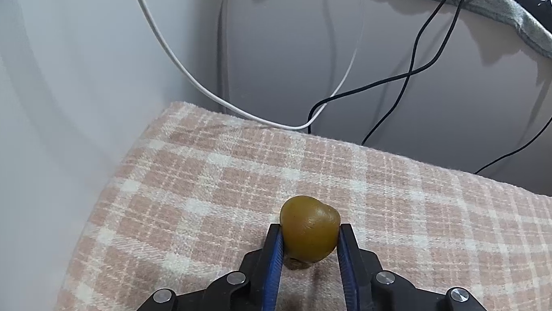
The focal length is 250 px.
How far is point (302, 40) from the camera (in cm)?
27.8
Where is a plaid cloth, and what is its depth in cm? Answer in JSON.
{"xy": [198, 191], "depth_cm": 14.3}
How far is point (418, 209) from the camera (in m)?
0.170
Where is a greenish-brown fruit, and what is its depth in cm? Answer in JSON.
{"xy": [310, 222], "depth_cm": 10.7}
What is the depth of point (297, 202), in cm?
11.5
